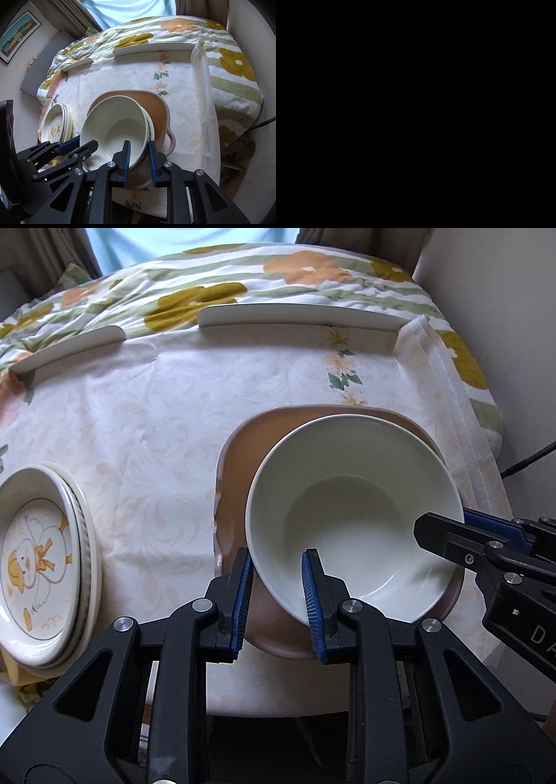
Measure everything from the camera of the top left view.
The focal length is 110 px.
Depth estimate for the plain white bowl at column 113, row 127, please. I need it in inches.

The depth is 6 inches.

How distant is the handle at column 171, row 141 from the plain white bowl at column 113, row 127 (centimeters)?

Around 8 centimeters, point to point.

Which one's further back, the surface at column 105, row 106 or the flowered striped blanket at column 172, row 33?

The flowered striped blanket at column 172, row 33, I'd say.

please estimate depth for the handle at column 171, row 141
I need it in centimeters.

13 centimeters from the camera.

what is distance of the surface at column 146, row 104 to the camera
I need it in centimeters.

The camera is 16 centimeters from the surface at column 146, row 104.

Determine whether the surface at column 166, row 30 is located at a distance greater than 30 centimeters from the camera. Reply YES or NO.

YES.

